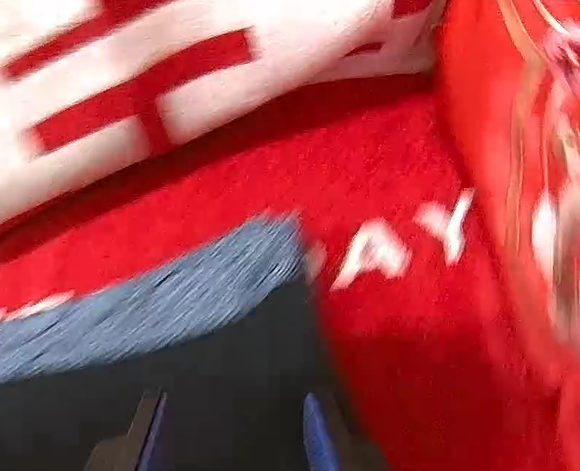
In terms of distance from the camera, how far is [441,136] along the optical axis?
233mm

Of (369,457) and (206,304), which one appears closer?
(369,457)

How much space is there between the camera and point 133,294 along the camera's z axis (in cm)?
20.9

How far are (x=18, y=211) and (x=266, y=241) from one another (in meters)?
0.150

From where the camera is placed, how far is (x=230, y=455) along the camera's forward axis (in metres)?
0.158

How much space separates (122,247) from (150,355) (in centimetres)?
6.7

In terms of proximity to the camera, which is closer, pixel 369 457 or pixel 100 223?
pixel 369 457

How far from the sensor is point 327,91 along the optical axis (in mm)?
256

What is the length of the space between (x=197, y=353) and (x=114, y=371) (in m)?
0.041

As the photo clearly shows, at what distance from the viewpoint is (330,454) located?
3.60 inches

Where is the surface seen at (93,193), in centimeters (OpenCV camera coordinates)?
(-11.4, -2.7, 24.8)

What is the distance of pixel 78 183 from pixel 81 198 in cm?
1.5

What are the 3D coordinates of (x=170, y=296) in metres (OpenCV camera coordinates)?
(-0.056, 0.028, 0.205)

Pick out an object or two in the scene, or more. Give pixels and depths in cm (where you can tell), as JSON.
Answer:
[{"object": "pants", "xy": [23, 448], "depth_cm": 16.8}, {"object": "band", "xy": [97, 317]}]

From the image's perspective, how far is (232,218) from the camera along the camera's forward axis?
0.228 meters

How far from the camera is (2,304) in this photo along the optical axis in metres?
0.220

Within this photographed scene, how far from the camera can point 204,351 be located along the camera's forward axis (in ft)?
0.611
